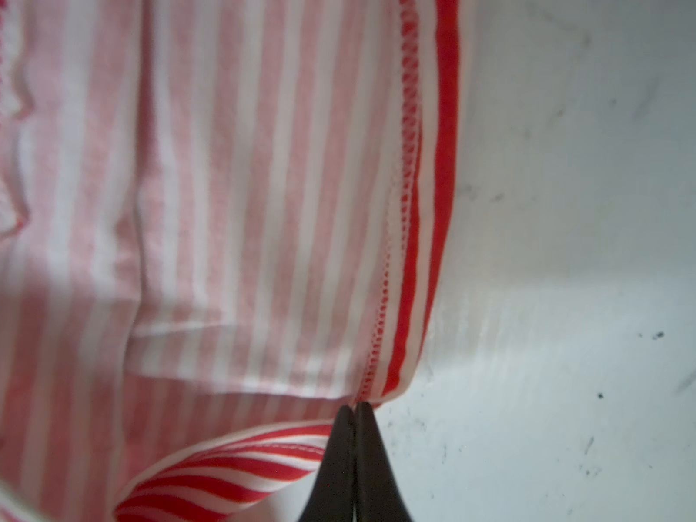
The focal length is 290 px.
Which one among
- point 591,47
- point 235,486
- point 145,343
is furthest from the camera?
point 235,486

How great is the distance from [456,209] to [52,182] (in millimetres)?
97

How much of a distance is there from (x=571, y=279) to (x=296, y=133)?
89mm

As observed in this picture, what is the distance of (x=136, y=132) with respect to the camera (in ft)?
0.211

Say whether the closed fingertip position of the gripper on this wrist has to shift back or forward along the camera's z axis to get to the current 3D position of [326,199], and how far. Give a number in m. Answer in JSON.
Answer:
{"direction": "back", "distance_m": 0.019}

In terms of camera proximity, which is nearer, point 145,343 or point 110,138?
point 110,138

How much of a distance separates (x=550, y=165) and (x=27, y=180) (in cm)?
12.5

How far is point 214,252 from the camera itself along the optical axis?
0.078 metres

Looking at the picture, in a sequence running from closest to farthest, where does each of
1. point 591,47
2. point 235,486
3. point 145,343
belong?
point 591,47 → point 145,343 → point 235,486

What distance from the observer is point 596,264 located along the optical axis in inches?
3.40

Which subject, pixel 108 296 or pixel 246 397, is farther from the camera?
pixel 246 397

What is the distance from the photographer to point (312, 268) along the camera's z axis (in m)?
0.084

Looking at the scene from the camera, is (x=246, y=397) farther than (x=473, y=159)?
Yes

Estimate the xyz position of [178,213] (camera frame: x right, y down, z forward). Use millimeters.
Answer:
(-42, -11, 73)

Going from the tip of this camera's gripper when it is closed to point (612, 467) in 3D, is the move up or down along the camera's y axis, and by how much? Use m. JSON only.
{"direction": "down", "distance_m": 0.034}

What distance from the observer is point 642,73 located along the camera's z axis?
0.066 meters

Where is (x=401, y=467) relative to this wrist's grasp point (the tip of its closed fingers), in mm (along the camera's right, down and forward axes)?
(21, 30, 25)

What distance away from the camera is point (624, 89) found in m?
0.068

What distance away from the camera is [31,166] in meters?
0.065

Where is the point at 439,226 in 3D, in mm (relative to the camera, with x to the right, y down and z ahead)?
(25, -9, 80)

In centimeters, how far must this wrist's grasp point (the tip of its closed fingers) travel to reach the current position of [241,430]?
4.0

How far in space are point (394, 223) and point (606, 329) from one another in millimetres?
81

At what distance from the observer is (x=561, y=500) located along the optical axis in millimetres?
133

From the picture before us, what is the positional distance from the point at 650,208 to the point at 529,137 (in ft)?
0.140

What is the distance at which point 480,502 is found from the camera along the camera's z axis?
0.131 meters

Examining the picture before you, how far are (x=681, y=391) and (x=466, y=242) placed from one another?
0.346ft

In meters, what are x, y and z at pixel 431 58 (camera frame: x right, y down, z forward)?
(0.019, -0.043, 0.064)
